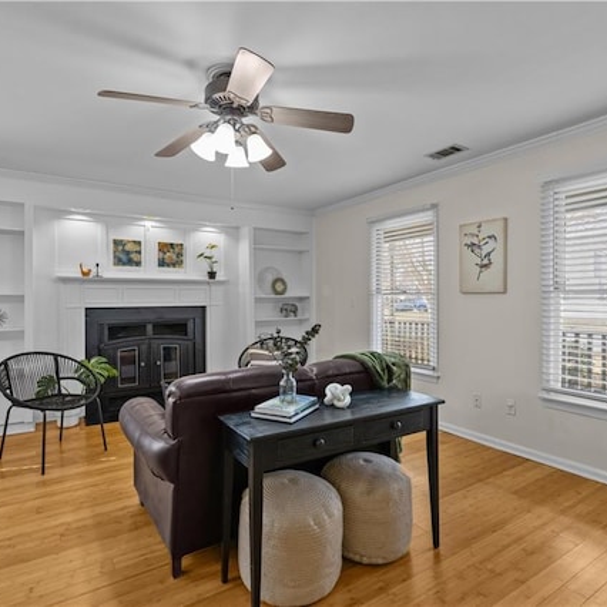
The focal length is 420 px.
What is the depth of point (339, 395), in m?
2.123
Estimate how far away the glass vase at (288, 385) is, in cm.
202.9
